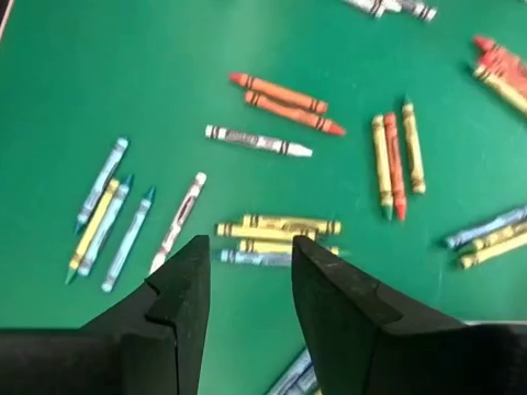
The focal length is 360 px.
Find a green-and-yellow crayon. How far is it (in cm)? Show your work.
Pixel: (254, 219)
Edge pixels: (242, 218), (341, 228)
Size in the image = sqrt((341 - 242)**2 + (228 - 218)**2) = 100 px
Real size ~ 7.8 cm
Distance from the camera = focal length * real size / size in the image = 360 * 7.8 / 100 = 28.1 cm
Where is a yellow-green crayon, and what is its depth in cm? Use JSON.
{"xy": [471, 259], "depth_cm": 27.2}
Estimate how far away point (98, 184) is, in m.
0.298
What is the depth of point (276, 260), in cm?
27.8
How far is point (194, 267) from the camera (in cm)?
8.2
